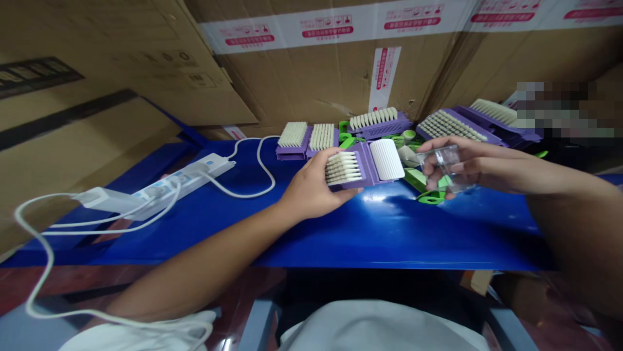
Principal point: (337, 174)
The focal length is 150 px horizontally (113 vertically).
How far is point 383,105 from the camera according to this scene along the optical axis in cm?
37.4

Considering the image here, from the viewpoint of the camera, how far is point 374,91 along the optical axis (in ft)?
1.126

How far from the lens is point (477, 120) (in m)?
0.303

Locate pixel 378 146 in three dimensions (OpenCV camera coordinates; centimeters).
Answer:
(4.8, -4.3, 17.9)

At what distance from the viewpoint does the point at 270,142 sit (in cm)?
44.4

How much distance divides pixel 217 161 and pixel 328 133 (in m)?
0.275

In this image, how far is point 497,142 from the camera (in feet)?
0.822

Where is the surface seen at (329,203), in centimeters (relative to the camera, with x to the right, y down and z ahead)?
(-0.9, 5.0, 20.3)

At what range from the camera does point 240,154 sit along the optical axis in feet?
1.384

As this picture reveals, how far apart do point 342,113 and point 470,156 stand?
311 millimetres

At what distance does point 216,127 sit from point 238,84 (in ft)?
0.608

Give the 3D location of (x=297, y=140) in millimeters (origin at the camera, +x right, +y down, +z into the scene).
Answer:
(-90, -102, 351)

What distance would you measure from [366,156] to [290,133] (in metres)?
0.251

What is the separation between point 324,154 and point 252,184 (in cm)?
25.1

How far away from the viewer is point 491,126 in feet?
0.938

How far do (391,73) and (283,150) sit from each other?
12.02 inches

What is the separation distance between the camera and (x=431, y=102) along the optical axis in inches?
14.15

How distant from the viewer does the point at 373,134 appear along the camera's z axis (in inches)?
14.93
